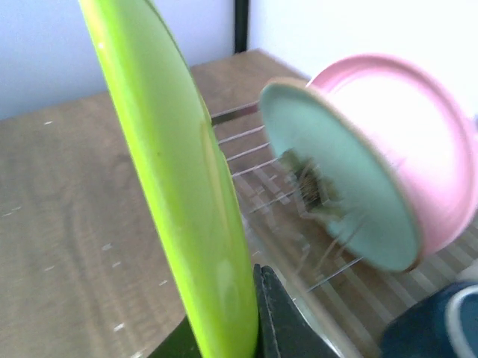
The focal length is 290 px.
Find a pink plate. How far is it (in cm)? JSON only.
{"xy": [405, 112], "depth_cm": 25.3}
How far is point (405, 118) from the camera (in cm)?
25.5
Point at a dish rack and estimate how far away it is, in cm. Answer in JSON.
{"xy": [347, 300], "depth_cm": 30.1}
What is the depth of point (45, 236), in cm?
34.7
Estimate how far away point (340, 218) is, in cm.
30.5
